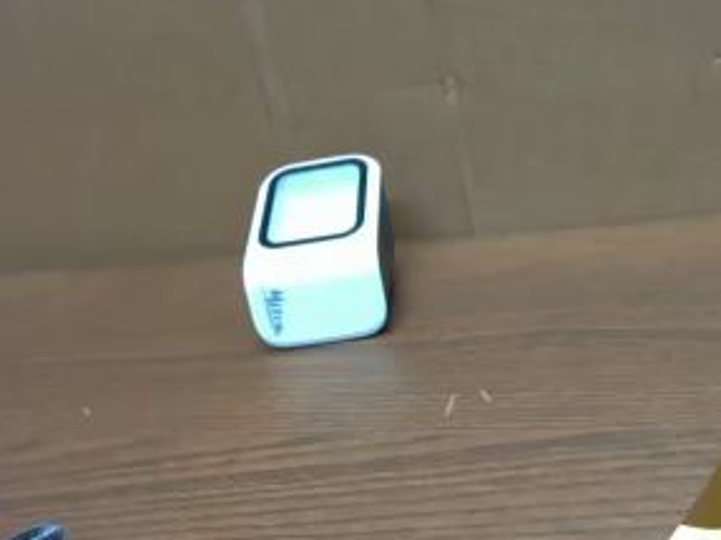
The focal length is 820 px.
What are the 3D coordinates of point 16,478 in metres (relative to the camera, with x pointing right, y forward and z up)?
(-0.193, 0.489, -0.118)

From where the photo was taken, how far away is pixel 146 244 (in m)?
0.780

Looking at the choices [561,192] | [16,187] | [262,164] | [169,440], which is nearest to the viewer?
[169,440]

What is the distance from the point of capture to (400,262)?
0.639m

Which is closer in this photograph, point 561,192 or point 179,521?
point 179,521

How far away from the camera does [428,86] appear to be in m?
0.623

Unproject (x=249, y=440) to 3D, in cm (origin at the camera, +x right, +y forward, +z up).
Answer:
(-6.0, 46.7, -9.5)

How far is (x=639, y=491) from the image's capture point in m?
0.352

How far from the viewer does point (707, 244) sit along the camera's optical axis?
54.4cm

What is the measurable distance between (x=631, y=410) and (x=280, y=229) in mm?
266

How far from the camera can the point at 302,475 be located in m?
0.425

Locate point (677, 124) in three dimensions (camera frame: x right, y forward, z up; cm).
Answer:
(23.3, 57.5, 10.7)

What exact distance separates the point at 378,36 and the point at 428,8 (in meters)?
0.045

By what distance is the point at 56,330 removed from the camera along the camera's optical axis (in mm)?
679

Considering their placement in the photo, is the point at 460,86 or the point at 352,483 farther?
the point at 460,86

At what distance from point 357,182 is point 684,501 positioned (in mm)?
320

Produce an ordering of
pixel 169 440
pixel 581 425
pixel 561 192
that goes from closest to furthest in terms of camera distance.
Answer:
pixel 581 425, pixel 169 440, pixel 561 192

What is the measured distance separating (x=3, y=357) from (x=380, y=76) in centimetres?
35.5

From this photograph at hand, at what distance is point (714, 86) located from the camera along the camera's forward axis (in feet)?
1.820

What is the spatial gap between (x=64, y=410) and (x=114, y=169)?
27.2cm

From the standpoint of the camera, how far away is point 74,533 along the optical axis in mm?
429

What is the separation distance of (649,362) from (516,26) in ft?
0.899

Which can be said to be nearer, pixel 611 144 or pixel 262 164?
pixel 611 144
